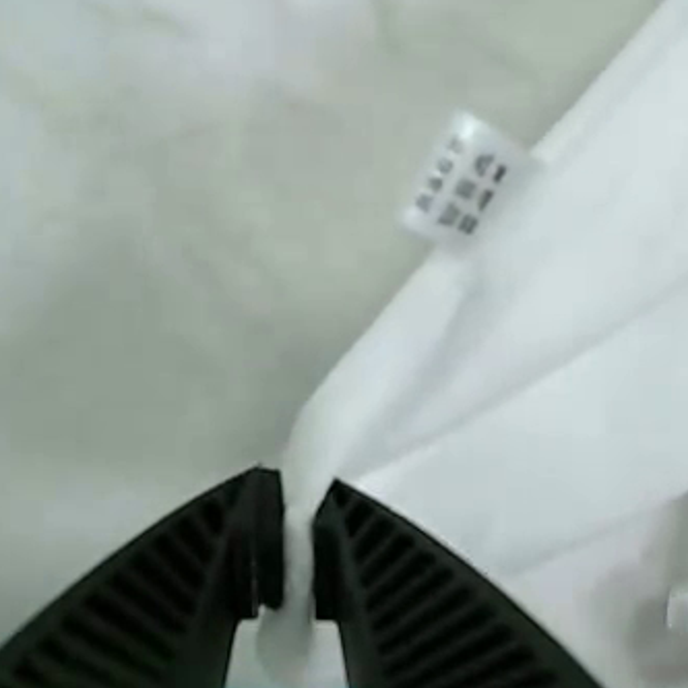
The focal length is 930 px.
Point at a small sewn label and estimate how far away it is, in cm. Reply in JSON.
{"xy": [476, 170], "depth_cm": 15.5}
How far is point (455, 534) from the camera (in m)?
0.177
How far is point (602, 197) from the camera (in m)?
0.153
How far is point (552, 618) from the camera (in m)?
0.206
